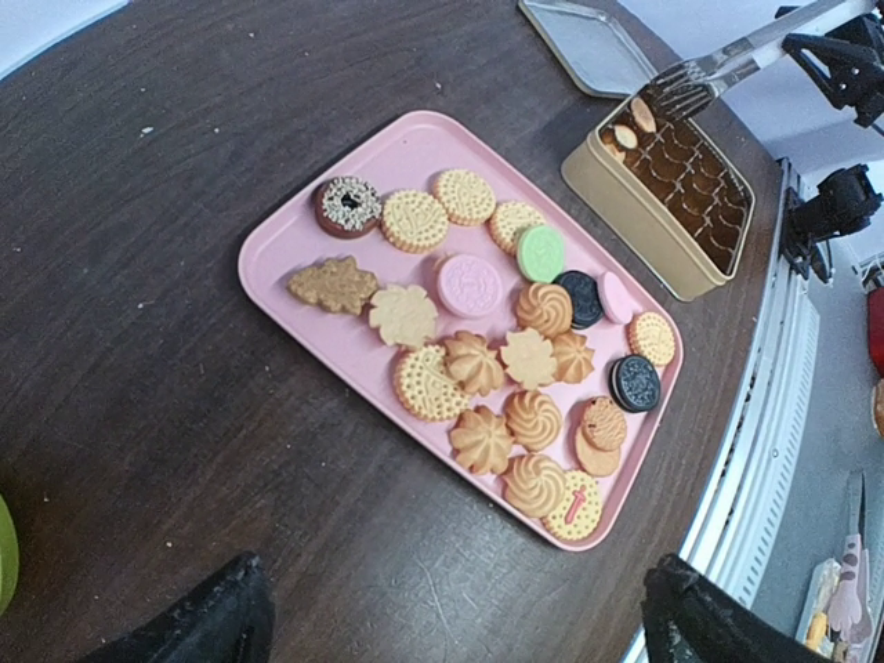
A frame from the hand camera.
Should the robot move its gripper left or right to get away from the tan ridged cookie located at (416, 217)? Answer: right
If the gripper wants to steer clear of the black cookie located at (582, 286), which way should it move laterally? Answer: left
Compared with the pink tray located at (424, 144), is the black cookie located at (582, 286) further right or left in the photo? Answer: right
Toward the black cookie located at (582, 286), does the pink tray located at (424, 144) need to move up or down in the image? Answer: down
